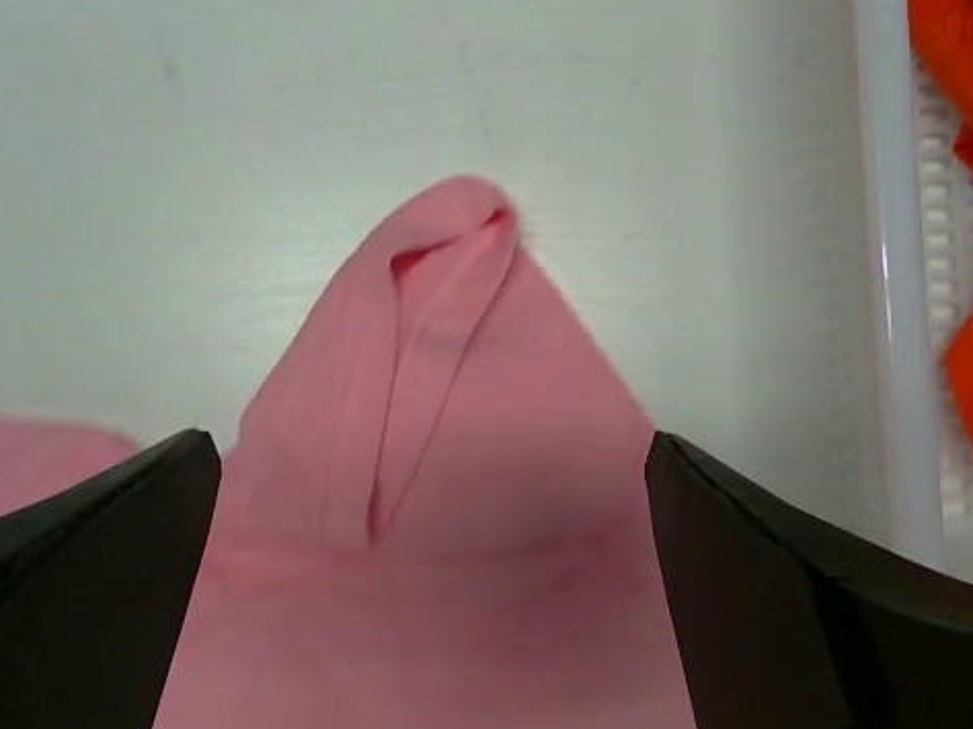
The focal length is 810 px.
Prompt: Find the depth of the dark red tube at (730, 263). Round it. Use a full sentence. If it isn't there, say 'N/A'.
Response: N/A

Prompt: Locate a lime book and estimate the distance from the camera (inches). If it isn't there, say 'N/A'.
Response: N/A

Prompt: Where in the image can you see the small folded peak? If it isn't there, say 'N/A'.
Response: (444, 319)

